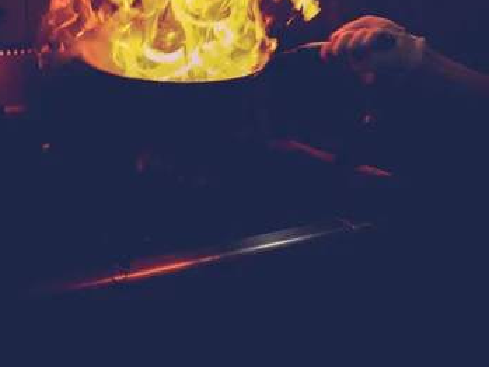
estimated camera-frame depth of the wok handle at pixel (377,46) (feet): 6
